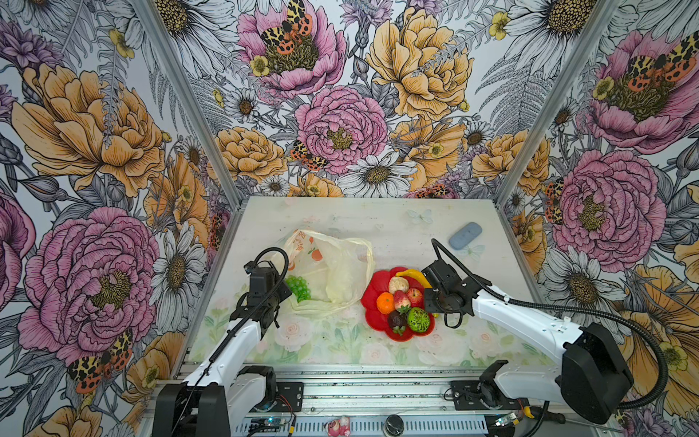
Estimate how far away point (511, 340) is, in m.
0.857
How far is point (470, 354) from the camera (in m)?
0.831
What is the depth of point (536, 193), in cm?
103.9
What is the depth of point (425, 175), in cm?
118.1
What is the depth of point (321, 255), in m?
0.923
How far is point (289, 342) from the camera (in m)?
0.852
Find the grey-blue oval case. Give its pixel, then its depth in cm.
(467, 234), 108.8 cm
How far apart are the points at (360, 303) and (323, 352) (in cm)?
18.2
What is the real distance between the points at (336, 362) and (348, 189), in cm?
70.5
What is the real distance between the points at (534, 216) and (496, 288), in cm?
62.6
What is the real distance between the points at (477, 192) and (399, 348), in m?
0.791
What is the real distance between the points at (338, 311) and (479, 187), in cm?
83.6
